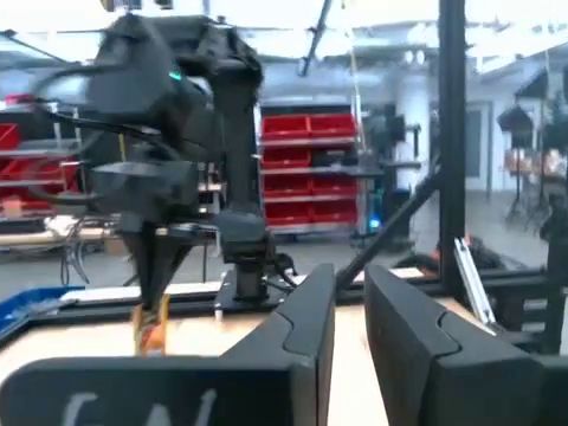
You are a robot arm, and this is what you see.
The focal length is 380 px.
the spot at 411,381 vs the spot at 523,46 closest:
The spot at 411,381
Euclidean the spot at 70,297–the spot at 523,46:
4.99 m
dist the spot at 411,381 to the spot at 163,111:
0.28 m
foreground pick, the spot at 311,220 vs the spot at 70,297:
The spot at 70,297
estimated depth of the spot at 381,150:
4.11 m
